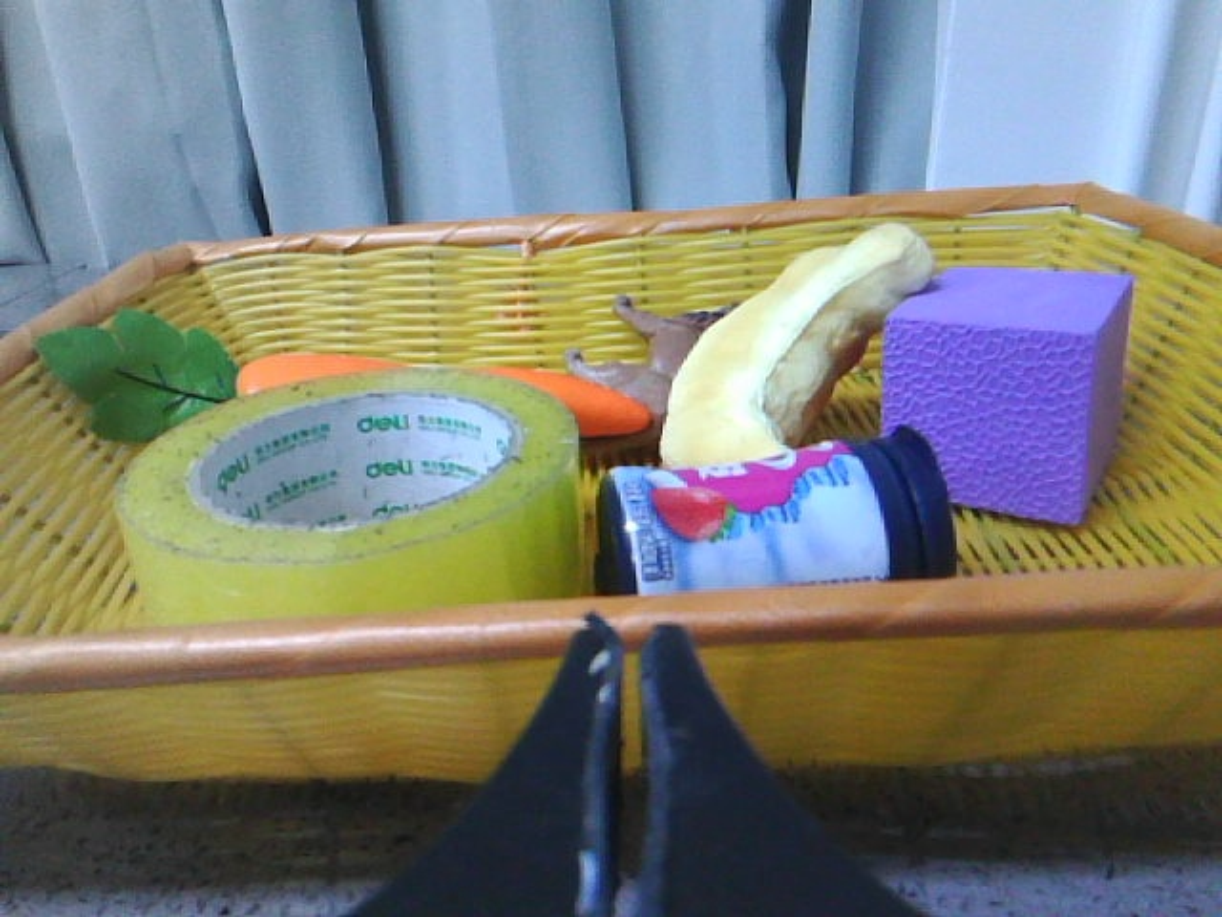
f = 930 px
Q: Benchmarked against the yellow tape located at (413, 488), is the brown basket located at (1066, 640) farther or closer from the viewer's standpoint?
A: Closer
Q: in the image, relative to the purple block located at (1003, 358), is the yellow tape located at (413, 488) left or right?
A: Left
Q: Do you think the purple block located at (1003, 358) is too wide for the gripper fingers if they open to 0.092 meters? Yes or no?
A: No
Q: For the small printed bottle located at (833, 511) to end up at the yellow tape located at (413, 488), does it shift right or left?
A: Left
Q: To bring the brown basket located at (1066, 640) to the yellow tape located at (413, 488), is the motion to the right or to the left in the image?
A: Left
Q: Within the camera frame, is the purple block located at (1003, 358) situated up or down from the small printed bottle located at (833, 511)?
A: Up
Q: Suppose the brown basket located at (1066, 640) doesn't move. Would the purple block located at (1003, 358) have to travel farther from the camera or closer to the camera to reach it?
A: Closer
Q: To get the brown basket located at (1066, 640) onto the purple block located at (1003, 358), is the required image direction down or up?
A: Up
